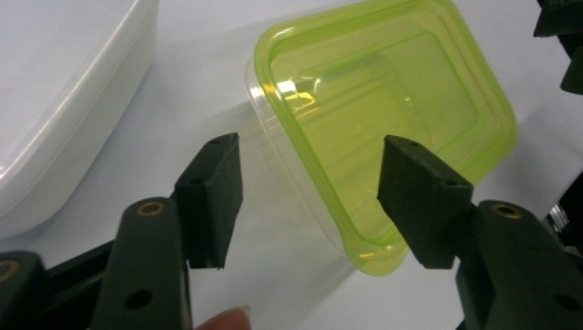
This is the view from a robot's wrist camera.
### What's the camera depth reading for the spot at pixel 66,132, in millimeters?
76 millimeters

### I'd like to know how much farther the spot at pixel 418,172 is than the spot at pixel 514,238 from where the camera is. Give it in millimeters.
24 millimeters

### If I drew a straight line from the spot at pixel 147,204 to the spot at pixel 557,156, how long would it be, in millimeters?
371 millimeters

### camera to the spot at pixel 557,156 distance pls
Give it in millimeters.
293 millimeters

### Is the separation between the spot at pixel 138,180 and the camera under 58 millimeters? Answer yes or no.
no

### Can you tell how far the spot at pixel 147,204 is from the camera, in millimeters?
74 millimeters

